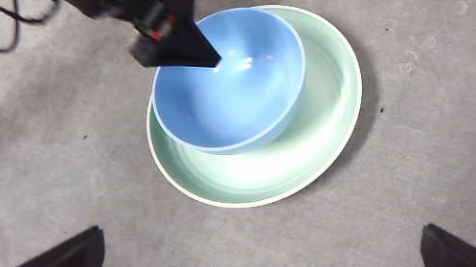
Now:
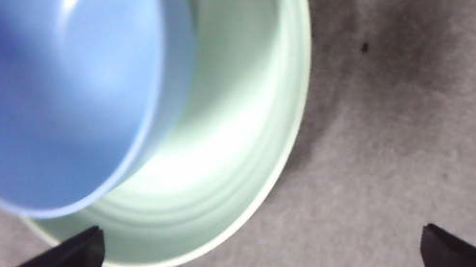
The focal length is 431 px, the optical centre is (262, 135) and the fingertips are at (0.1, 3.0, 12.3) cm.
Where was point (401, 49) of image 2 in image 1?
[400, 111]
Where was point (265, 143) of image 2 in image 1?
[326, 150]
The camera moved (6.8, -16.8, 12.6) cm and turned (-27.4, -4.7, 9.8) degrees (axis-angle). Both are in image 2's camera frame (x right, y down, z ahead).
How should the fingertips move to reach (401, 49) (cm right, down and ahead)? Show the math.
Same point in image 1: (400, 111)
Lens distortion: small
Corrected for the turn = (400, 111) rotated by (27.4, 4.7, -9.8) degrees = (442, -158)
Disparity in y = -158 - 49 = -207 px
Pixels from centre = -158 - 135 = -293 px
Depth = (focal length · move down - pixels from centre · move ahead) / disparity = (431 · (-16.8) - (-293) · 12.6) / (-207) = (-7240.8 - (-3691.8)) / (-207) = -3549 / (-207) = 17.1 cm
Right of the camera = (x - centre x) · depth / focal length = (401 - 262) · 17.1 / 431 = 5.5 cm
Down from the camera = (y - centre y) · depth / focal length = (49 - 135) · 17.1 / 431 = -3.4 cm
Offset = (right, down, depth) - fingertips = (5.5, -3.4, 17.1) - (0.1, 3.0, 12.3) = (5.4, -6.4, 4.8) cm
Between the fingers? no
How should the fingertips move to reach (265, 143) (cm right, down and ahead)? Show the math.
Same point in image 1: (326, 150)
Lens distortion: small
Corrected for the turn = (326, 150) rotated by (27.4, 4.7, -9.8) degrees = (355, -87)
Disparity in y = -87 - 143 = -230 px
Pixels from centre = -87 - 135 = -222 px
Depth = (focal length · move down - pixels from centre · move ahead) / disparity = (431 · (-16.8) - (-222) · 12.6) / (-230) = (-7240.8 - (-2797.2)) / (-230) = -4443.6 / (-230) = 19.3 cm
Right of the camera = (x - centre x) · depth / focal length = (265 - 262) · 19.3 / 431 = 0.1 cm
Down from the camera = (y - centre y) · depth / focal length = (143 - 135) · 19.3 / 431 = 0.4 cm
Offset = (right, down, depth) - fingertips = (0.1, 0.4, 19.3) - (0.1, 3.0, 12.3) = (0.0, -2.6, 7.0) cm
Between the fingers? no
